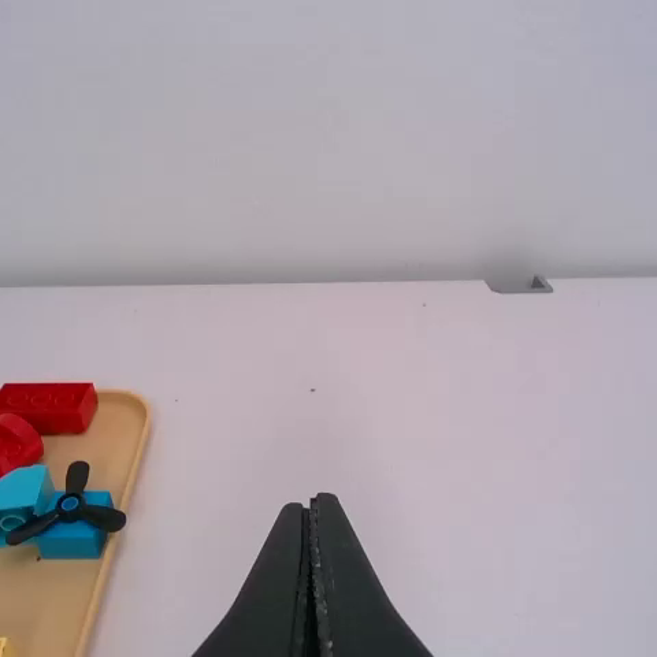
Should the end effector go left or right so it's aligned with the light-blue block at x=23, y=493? Left, that's it.
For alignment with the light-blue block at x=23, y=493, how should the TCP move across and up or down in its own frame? The gripper should go 15.6 cm left and 13.4 cm down.
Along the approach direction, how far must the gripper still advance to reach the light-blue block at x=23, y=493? 15.2 cm ahead.
